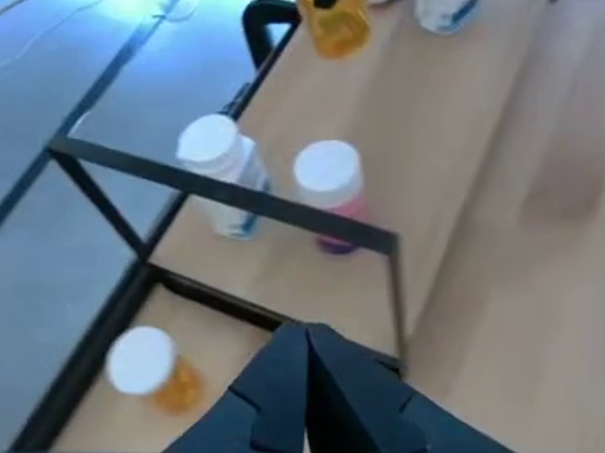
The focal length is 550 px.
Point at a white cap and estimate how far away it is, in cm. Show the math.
Pixel: (142, 349)
Edges: (141, 327), (141, 394)
Span in pixels = 394 − 327 = 67 px
True span ≈ 4.5 cm
Distance from the camera = focal length × true span ÷ span in pixels = 550 × 4.5 ÷ 67 = 36.9 cm
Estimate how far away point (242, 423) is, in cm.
6.6
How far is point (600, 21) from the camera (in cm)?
47.7
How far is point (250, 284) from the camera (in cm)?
38.5
